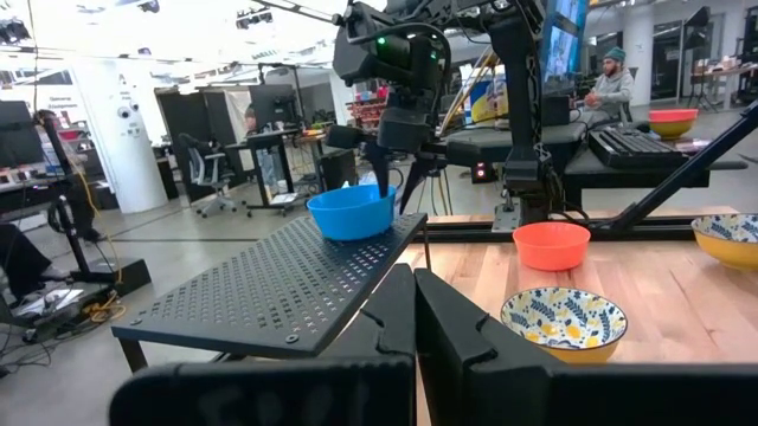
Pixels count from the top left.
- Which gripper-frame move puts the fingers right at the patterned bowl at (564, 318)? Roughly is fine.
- Right 0.18 m, down 0.18 m, forward 0.24 m.
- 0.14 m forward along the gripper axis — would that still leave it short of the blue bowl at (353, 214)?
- Yes.
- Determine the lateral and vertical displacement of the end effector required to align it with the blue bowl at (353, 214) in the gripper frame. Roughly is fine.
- Left 0.05 m, down 0.10 m.
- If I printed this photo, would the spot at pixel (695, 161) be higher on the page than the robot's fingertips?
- Yes.
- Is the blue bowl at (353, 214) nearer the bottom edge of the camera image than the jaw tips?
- No.
